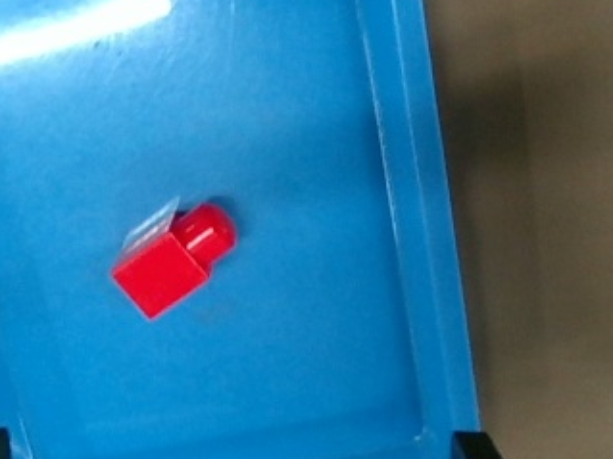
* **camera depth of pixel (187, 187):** 37.2 cm
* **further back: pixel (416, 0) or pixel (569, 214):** pixel (569, 214)
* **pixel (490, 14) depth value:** 35.5 cm
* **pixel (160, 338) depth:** 39.8 cm
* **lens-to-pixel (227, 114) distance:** 36.2 cm
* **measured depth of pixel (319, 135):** 36.8 cm
